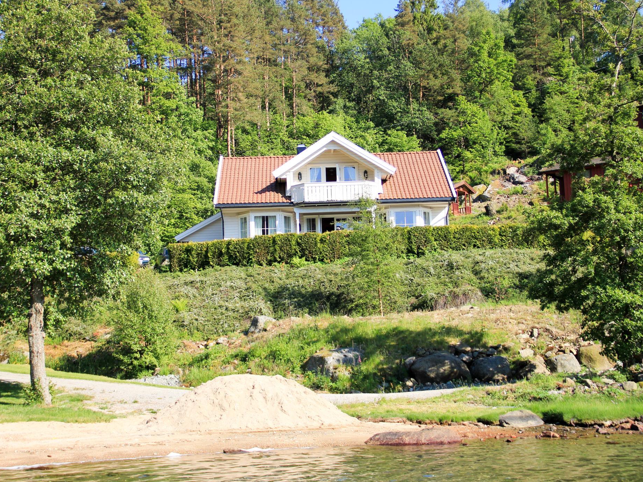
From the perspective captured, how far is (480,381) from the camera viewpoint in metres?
19.3

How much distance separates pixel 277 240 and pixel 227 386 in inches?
727

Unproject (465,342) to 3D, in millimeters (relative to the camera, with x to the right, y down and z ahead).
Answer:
(5258, 3698, 21284)

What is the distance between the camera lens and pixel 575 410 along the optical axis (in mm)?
13945

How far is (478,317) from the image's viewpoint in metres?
23.1

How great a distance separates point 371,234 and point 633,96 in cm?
1130

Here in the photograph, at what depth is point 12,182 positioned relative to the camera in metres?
14.8

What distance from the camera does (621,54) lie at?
3023 centimetres

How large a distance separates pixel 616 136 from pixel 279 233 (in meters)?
22.1

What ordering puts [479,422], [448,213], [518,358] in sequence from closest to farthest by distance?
[479,422]
[518,358]
[448,213]

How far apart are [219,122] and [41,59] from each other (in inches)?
1683

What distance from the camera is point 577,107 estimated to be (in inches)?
806

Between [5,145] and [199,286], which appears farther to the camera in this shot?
[199,286]

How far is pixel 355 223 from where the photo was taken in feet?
86.6

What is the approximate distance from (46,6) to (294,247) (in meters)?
19.3

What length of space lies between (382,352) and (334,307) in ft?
20.9

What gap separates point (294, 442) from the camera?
519 inches

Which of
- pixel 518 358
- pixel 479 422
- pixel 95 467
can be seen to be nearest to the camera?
pixel 95 467

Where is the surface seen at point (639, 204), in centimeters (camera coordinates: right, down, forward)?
(911, -103, 1679)

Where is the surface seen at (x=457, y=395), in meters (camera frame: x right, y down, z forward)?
(3.91, 4.45, 16.81)

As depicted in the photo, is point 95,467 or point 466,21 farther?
point 466,21

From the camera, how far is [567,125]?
5296cm

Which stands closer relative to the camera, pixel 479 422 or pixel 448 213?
pixel 479 422
